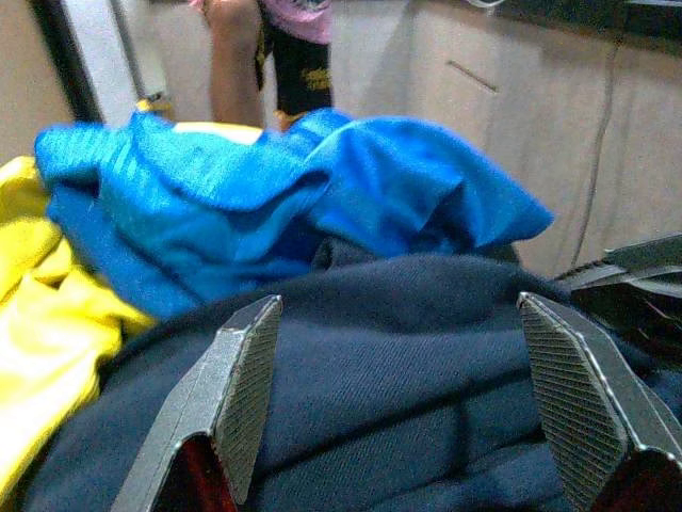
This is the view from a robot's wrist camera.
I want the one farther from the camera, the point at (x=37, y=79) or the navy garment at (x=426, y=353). The point at (x=37, y=79) is further away.
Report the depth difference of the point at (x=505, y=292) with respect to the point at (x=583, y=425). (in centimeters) Roughly 10.6 cm farther from the camera.
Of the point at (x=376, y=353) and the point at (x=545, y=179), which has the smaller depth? Going with the point at (x=376, y=353).
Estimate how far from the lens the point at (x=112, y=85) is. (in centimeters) 91.5 cm.
